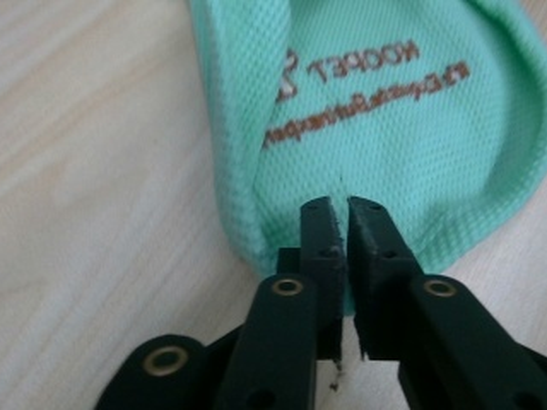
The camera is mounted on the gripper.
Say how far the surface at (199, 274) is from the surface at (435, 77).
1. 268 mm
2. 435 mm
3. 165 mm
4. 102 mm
4

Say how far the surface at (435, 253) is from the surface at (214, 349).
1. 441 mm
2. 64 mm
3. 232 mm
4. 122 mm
2

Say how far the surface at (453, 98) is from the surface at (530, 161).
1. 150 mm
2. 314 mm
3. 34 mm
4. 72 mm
3

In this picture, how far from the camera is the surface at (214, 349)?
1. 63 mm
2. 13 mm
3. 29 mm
1

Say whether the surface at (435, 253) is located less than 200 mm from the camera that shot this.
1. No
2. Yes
2

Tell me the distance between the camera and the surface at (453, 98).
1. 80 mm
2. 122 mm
2

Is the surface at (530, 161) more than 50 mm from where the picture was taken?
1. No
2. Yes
2

